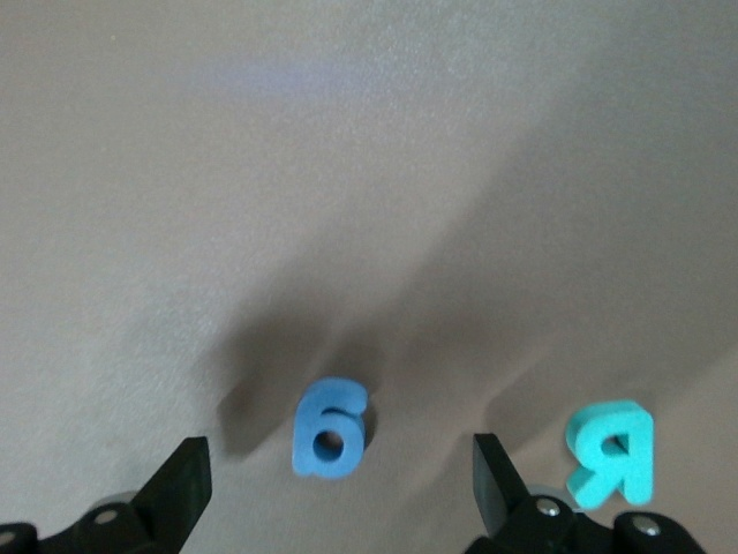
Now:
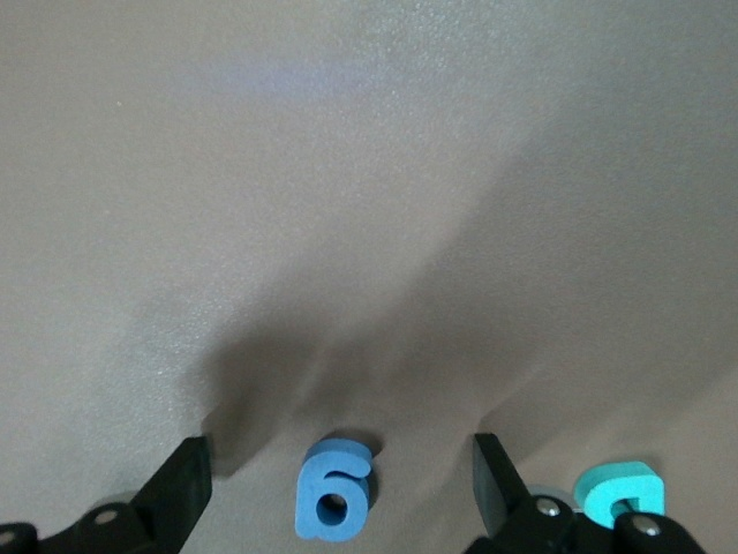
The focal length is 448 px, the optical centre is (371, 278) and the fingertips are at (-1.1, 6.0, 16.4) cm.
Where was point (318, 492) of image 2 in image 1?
[315, 429]
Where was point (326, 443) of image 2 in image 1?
[324, 381]
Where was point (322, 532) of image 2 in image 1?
[318, 468]
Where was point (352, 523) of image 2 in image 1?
[348, 459]
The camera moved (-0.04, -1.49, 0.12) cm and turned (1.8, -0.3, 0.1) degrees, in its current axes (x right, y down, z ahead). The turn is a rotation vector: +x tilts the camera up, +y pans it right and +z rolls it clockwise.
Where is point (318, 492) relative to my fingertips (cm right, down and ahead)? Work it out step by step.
In image 1: (315, 429)
Lens distortion: small
Corrected for the turn = (315, 429) rotated by (-1.8, 0.3, -0.1) degrees = (317, 445)
Parallax in y = 445 − 492 = -47 px
Pixels from centre = 445 − 278 = 167 px
Depth = (focal length × move down − pixels from centre × move ahead) / parallax = (448 × (-1.49) − 167 × 0.12) / (-47) = (-667.52 − 20.04) / (-47) = -687.56 / (-47) = 14.6 cm
Right of the camera = (x − centre x) × depth / focal length = (318 − 371) × 14.6 / 448 = -1.7 cm
Down from the camera = (y − centre y) × depth / focal length = (492 − 278) × 14.6 / 448 = 7.0 cm
Offset = (right, down, depth) − fingertips = (-1.7, 7.0, 14.6) − (-1.1, 6.0, 16.4) = (-0.6, 1.0, -1.8) cm
Between the fingers? yes
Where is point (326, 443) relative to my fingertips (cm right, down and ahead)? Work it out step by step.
In image 1: (324, 381)
Lens distortion: small
Corrected for the turn = (324, 381) rotated by (-1.8, 0.3, -0.1) degrees = (326, 396)
Parallax in y = 396 − 443 = -47 px
Pixels from centre = 396 − 278 = 118 px
Depth = (focal length × move down − pixels from centre × move ahead) / parallax = (448 × (-1.49) − 118 × 0.12) / (-47) = (-667.52 − 14.16) / (-47) = -681.68 / (-47) = 14.5 cm
Right of the camera = (x − centre x) × depth / focal length = (326 − 371) × 14.5 / 448 = -1.5 cm
Down from the camera = (y − centre y) × depth / focal length = (443 − 278) × 14.5 / 448 = 5.3 cm
Offset = (right, down, depth) − fingertips = (-1.5, 5.3, 14.5) − (-1.1, 6.0, 16.4) = (-0.4, -0.7, -1.9) cm
Between the fingers? yes
